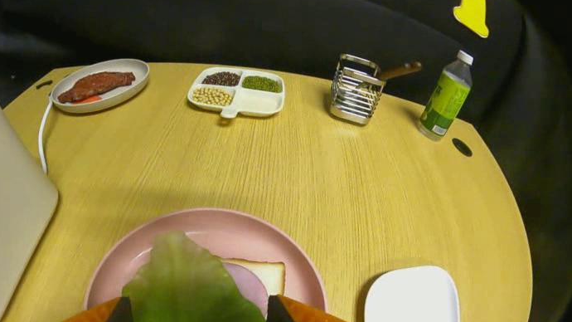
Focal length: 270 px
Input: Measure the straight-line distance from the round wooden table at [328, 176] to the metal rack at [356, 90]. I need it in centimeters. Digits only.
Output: 18.7
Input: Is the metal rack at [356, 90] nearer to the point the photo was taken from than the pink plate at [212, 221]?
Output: nope
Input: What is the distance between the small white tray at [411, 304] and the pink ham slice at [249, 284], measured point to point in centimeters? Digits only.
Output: 17.5
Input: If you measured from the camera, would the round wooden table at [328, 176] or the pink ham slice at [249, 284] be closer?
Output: pink ham slice
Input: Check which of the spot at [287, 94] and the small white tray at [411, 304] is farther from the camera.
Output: spot at [287, 94]
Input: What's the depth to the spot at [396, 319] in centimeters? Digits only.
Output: 20.6
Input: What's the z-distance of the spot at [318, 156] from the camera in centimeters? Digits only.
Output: 37.3
